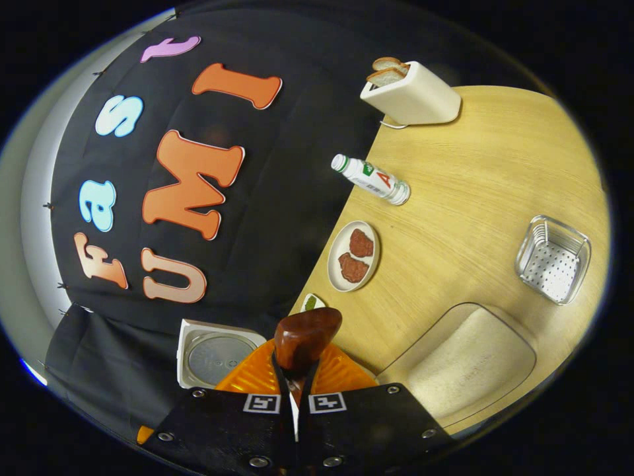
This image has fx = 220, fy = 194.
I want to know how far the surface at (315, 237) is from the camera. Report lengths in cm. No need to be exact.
78 cm from the camera.

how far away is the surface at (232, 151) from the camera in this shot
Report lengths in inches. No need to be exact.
Looks like 22 in.

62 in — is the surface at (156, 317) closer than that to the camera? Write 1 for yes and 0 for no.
1

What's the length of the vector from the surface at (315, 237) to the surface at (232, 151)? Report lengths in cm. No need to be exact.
That's roughly 44 cm.

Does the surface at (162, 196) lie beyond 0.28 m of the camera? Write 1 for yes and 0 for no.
1

